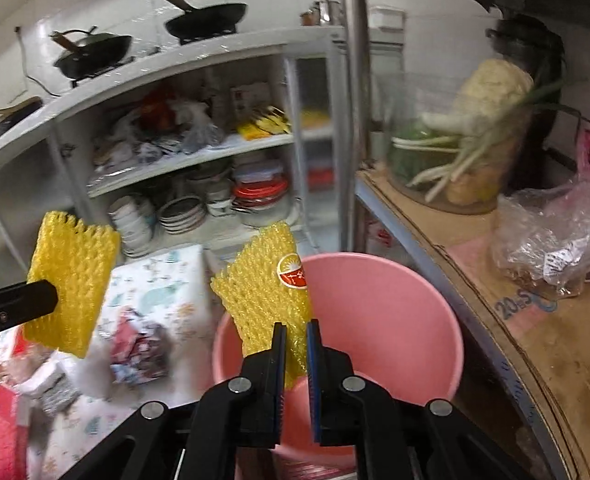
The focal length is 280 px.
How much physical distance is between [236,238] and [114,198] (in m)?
0.571

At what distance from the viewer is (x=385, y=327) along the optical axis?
12.73 inches

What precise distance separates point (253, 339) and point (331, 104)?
0.472 metres

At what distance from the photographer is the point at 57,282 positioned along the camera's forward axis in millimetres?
111

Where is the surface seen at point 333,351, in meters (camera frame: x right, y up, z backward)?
(0.014, -0.041, -0.099)

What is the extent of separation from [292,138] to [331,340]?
0.714 m

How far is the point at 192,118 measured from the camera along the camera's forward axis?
92.3cm

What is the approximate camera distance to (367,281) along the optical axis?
1.043 ft

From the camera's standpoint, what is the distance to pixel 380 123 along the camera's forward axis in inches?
15.90

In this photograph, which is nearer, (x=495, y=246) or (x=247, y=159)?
(x=495, y=246)

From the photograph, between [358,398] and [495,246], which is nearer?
[358,398]

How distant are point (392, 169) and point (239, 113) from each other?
99.3 centimetres

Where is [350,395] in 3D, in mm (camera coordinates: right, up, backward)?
(16, -44, -72)

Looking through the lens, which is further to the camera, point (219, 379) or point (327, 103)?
point (327, 103)

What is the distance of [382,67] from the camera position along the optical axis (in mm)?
774

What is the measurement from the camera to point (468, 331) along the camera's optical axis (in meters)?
0.237

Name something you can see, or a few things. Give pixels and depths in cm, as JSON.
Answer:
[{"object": "red-and-white sticker", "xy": [292, 273], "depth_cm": 13.2}, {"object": "bucket", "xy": [386, 303], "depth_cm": 31.3}]

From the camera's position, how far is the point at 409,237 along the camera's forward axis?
0.323 m
